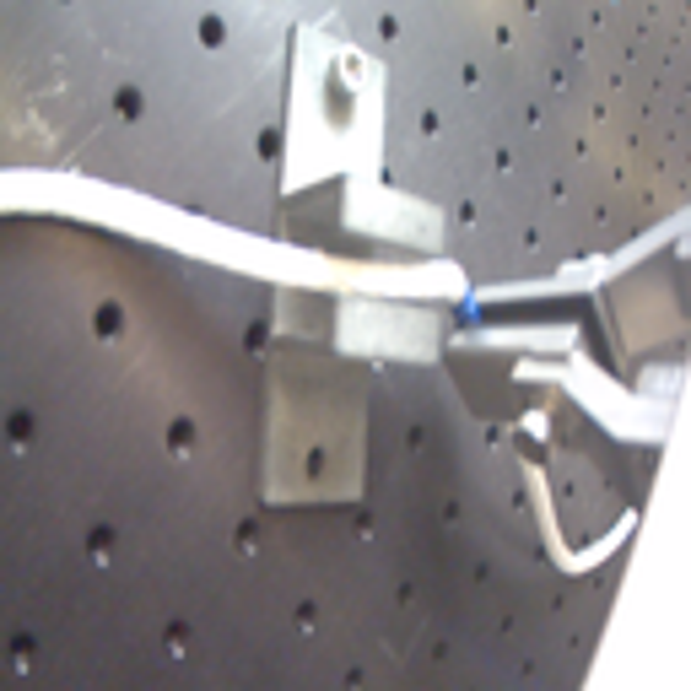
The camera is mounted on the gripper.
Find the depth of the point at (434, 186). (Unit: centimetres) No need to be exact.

16 centimetres

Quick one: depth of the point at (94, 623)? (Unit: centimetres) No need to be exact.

11 centimetres

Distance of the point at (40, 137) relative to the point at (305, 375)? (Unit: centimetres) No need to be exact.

7 centimetres

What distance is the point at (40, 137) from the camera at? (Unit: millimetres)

98 millimetres

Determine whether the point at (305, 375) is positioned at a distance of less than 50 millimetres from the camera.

nope

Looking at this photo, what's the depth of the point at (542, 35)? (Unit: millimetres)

198 millimetres

